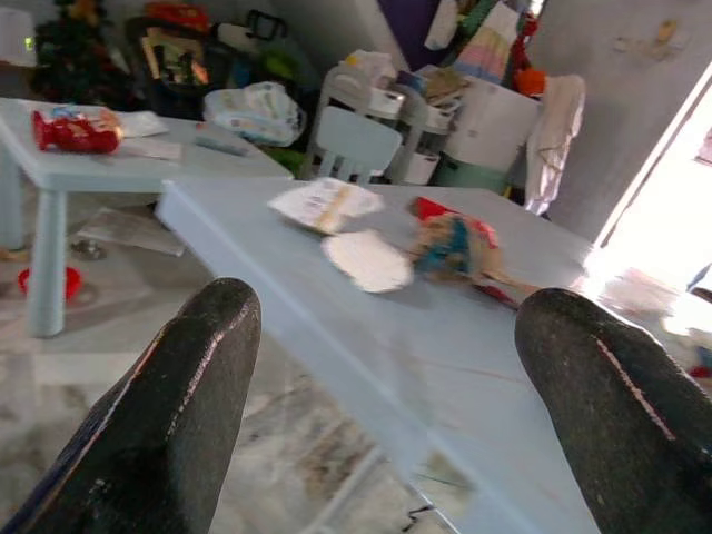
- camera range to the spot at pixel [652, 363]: 0.068 m
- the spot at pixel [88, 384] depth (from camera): 1.040 m
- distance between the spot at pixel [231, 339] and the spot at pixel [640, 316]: 0.650 m
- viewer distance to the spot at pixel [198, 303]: 0.083 m
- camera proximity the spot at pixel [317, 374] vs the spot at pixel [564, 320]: the spot at pixel [564, 320]
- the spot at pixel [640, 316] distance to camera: 0.595 m
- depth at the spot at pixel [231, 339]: 0.081 m
